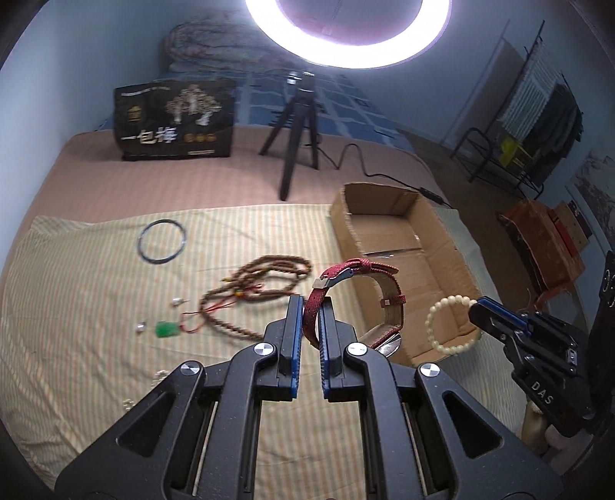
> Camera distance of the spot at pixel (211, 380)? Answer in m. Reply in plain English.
The spot at pixel (211, 380) sits 0.064 metres from the camera.
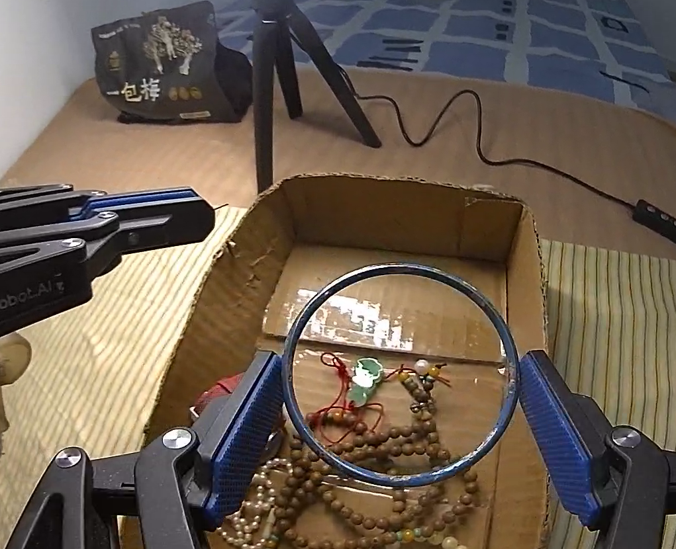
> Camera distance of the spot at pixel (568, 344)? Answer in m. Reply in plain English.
The spot at pixel (568, 344) sits 0.220 metres from the camera.
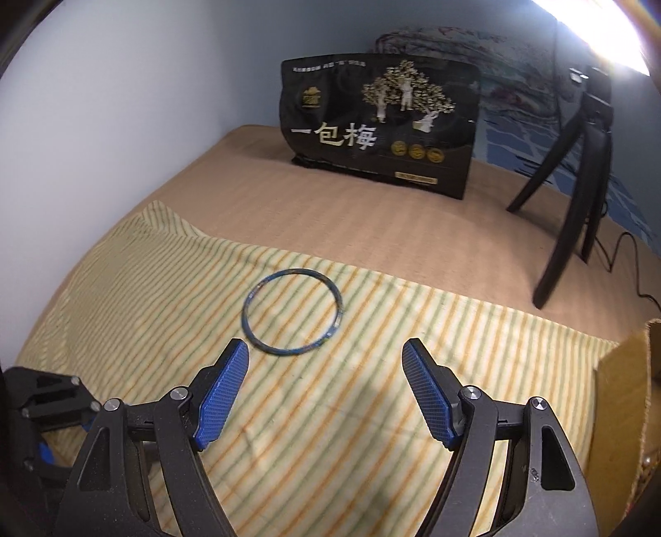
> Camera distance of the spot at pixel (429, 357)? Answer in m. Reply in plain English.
The spot at pixel (429, 357) sits 0.094 metres from the camera.
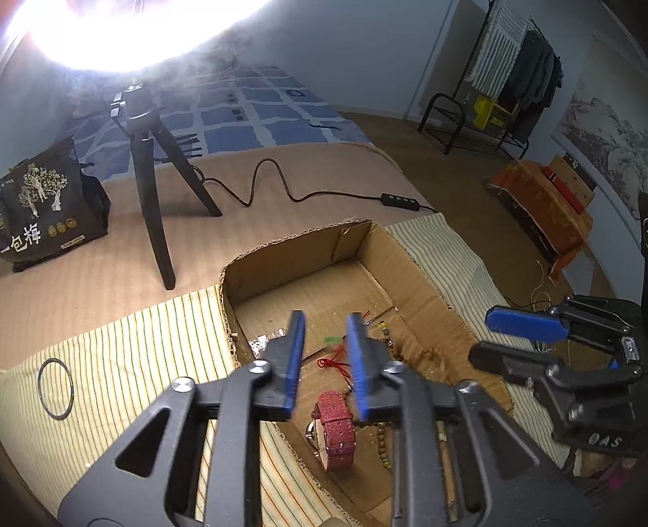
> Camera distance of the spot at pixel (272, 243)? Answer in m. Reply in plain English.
The spot at pixel (272, 243) sits 0.205 metres from the camera.
